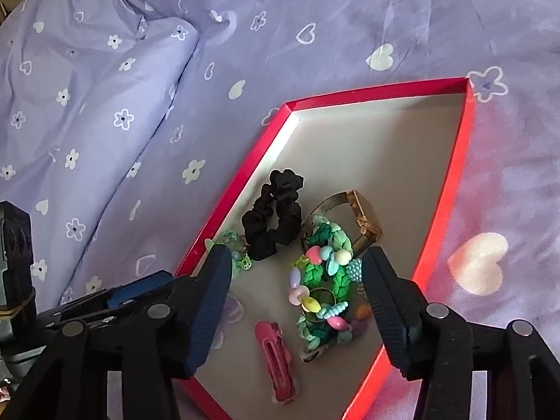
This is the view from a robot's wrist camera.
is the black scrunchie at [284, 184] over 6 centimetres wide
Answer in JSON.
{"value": true}
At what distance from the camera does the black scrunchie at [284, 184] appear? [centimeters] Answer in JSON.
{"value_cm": 26.5}
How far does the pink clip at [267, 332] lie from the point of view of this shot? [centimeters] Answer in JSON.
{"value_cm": 18.4}
